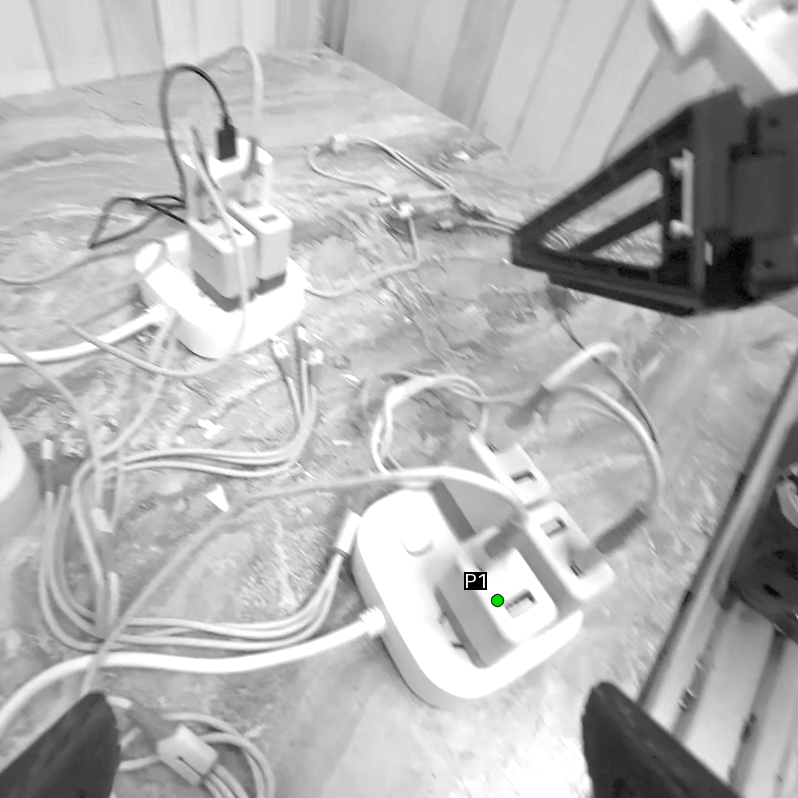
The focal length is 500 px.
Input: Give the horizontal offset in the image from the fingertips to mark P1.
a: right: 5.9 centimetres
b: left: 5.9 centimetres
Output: a
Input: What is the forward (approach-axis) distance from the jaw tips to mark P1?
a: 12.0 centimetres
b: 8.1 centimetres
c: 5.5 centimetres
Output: b
